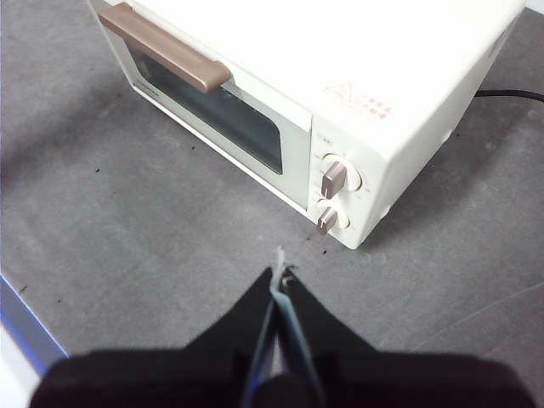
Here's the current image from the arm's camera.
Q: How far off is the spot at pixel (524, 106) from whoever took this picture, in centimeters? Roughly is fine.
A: 51 cm
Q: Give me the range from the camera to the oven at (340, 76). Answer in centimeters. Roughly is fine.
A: 27 cm
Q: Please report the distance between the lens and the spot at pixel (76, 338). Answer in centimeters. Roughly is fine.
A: 39 cm
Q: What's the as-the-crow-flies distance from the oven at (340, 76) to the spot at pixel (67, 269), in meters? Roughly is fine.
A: 0.36 m
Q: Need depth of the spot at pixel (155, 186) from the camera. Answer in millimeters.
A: 472 mm
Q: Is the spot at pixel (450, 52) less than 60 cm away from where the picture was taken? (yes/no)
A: yes
